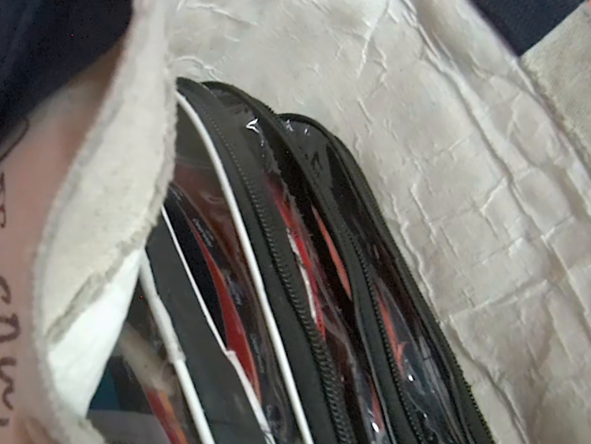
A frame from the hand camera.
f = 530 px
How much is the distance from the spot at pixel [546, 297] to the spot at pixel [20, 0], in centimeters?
24.2
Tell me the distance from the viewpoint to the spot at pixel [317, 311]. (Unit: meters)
0.200
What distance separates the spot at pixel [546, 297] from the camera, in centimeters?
26.6
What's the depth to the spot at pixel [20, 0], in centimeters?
8.1
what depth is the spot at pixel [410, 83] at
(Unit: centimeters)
27.0
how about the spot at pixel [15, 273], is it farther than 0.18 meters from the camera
No.
